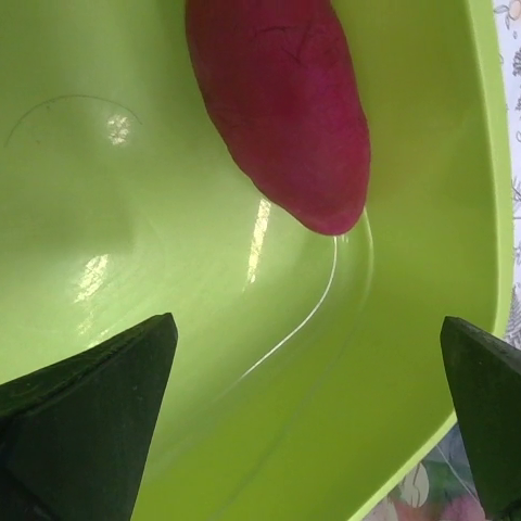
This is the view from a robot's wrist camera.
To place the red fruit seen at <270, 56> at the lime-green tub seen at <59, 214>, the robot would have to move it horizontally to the left in the image.
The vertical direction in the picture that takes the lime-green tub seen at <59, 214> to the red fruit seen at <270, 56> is up.
